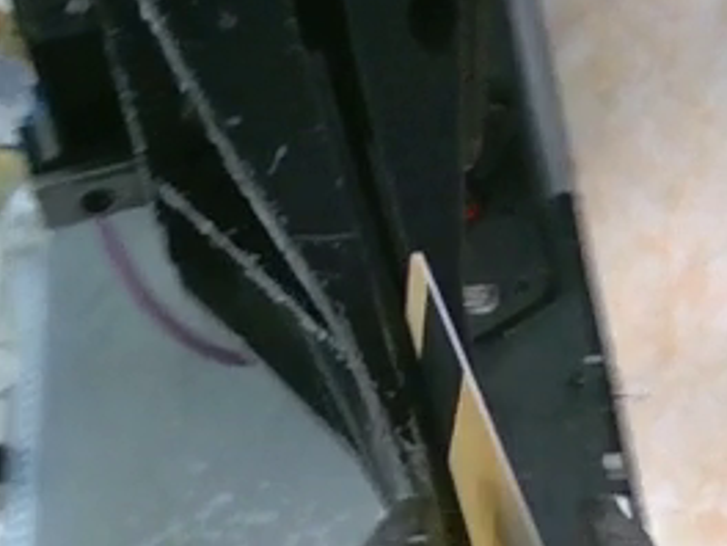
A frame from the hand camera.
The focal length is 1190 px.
am i right that pixel (670, 67) is further from camera than pixel (709, 533)
Answer yes or no.
Answer:
Yes.
Tell me the distance from the viewpoint to pixel (709, 304). Use cm. Answer in a sentence.
Answer:
The depth is 43.6 cm.
How far is pixel (709, 304) located from pixel (590, 230)? Use cm. Answer in a sentence.
Answer:
I'd say 7.7 cm.
Let me know whether pixel (351, 423) is farther from the camera than 31 cm. Answer yes or no.
Answer:
No.
What's the camera depth reading for pixel (590, 230)? Use cm. Answer in a sentence.
Answer:
That's 49.9 cm.
From the camera, how far is pixel (502, 75)? Use cm. Tell me briefly.
Answer:
Roughly 56.0 cm from the viewpoint.
How far off is pixel (428, 177) from pixel (351, 423)? Use cm. Tell me briefly.
Answer:
Around 4.2 cm.
